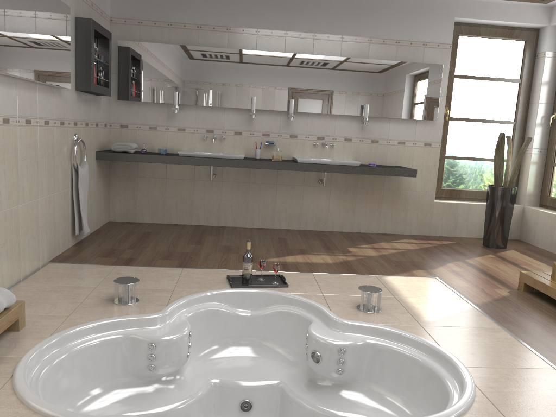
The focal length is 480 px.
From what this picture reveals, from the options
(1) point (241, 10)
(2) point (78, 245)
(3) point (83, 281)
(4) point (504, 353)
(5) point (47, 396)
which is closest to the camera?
(5) point (47, 396)

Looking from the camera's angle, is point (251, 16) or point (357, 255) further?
point (251, 16)

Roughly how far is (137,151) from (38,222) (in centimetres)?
183

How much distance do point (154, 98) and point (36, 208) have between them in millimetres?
2061

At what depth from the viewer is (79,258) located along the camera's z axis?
12.4 ft

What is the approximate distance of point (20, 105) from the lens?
10.0 ft

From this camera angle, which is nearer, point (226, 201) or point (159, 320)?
point (159, 320)

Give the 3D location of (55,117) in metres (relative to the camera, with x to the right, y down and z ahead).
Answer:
(-1.68, -0.69, 3.63)

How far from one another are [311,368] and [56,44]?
2794 mm

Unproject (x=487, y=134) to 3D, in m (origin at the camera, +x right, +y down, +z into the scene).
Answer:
(2.44, -0.86, 5.62)

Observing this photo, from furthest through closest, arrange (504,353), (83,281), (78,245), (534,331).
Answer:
(78,245) → (83,281) → (534,331) → (504,353)

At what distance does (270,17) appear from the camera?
506 cm

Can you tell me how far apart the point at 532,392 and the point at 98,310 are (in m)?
2.25

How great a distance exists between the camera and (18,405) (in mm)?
1796

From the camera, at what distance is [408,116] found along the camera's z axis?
5247mm

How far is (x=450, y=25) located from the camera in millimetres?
5209

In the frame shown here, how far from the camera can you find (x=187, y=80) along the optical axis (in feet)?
16.5

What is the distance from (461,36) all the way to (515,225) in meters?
2.26

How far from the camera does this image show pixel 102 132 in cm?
488

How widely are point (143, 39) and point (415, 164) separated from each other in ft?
10.6

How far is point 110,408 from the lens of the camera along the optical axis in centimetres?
249

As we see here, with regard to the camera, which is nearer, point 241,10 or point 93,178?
point 93,178

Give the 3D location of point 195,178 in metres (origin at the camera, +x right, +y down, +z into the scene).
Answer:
(-0.91, -0.33, 5.27)
